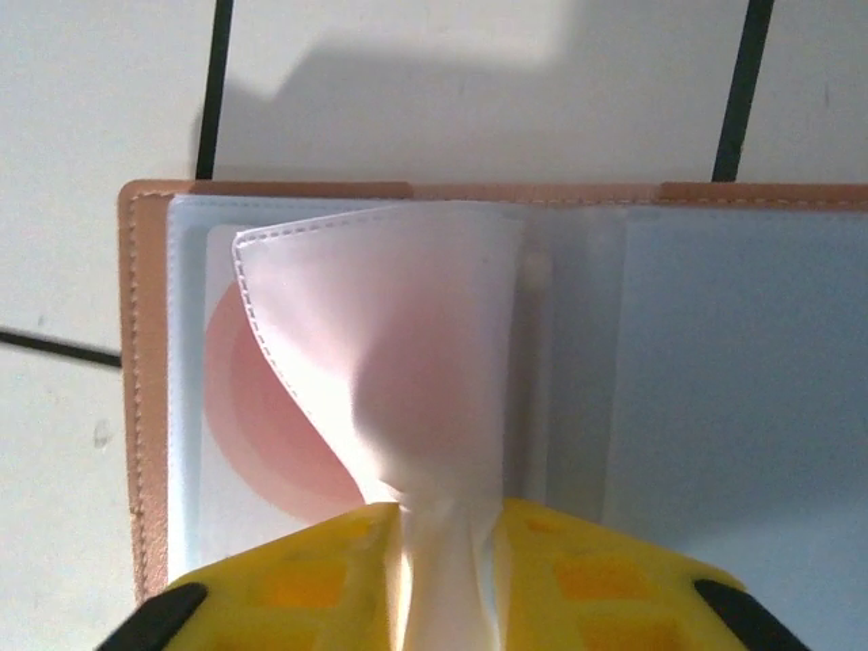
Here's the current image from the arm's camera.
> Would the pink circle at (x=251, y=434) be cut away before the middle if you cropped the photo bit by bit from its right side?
no
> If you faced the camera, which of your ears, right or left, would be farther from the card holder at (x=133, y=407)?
left
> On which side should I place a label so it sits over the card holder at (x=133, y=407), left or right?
left
